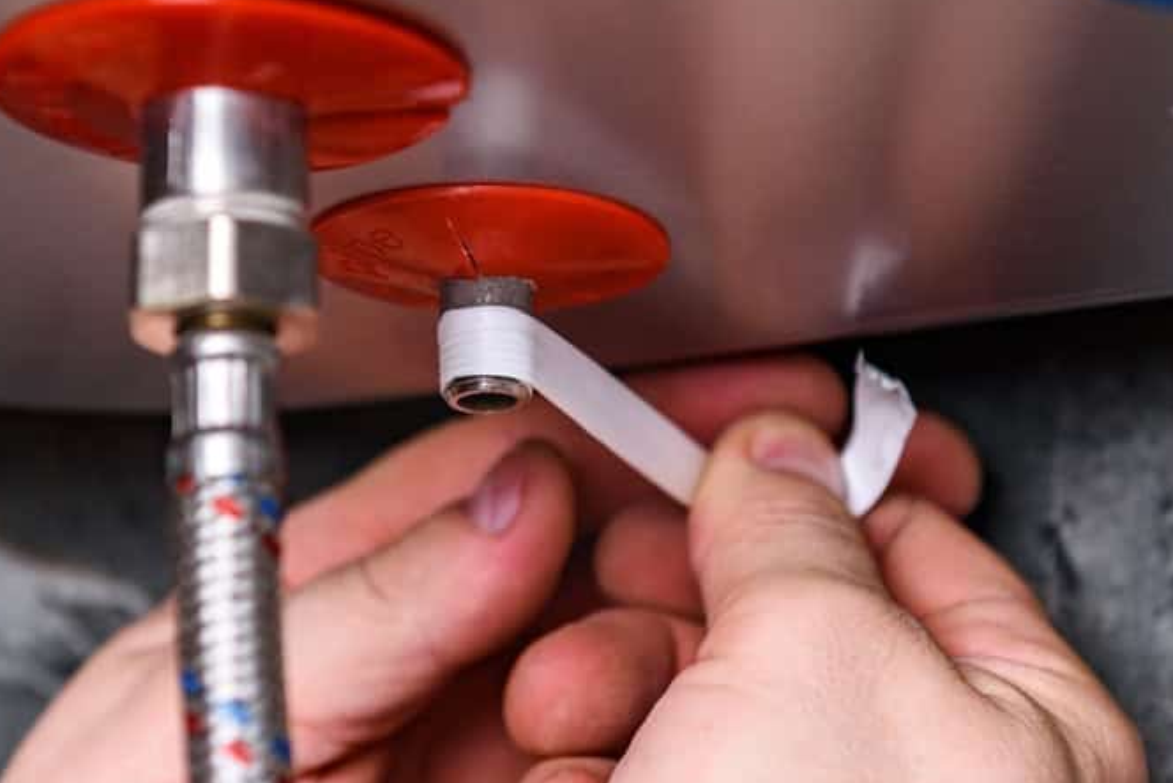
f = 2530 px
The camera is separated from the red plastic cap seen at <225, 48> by 0.328 metres.
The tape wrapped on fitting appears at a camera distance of 0.425 metres.
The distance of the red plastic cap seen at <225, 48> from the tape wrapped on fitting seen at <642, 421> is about 0.121 metres.
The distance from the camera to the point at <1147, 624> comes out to 0.485 metres.
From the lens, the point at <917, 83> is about 0.348 metres away.
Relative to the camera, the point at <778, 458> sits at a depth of 0.442 metres.
